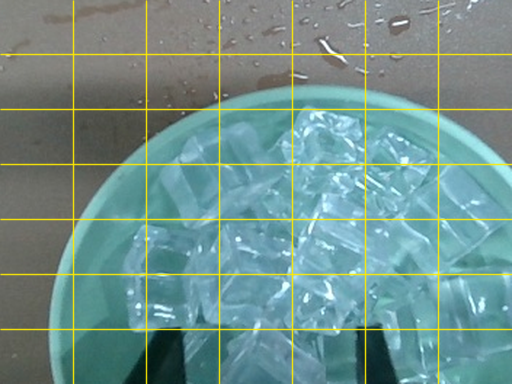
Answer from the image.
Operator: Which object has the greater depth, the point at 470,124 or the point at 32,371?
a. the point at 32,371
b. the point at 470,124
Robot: a.
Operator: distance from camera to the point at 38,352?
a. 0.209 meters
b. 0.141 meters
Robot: a.
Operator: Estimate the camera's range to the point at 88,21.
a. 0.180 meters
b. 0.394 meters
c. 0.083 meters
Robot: a.
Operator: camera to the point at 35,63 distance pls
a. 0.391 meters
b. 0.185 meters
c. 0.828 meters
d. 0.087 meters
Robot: b.
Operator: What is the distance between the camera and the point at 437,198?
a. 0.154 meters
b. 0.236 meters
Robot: a.
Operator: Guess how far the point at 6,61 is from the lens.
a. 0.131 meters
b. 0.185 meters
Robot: b.
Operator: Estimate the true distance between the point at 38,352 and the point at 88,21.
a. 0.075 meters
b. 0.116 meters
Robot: b.
